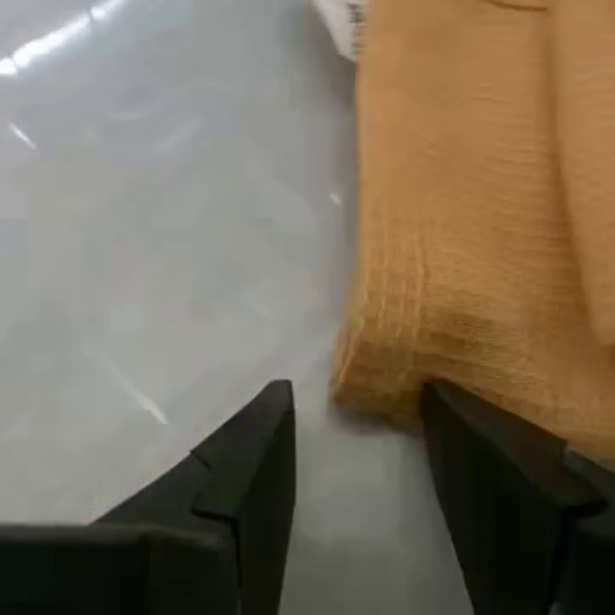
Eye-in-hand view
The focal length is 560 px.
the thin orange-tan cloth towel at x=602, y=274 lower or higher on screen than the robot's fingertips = Higher.
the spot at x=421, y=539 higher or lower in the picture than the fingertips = Lower.
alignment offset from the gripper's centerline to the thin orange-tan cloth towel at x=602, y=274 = 4.8 centimeters to the right, 2.6 centimeters up.
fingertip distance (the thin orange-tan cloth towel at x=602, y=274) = 5.5 centimeters.
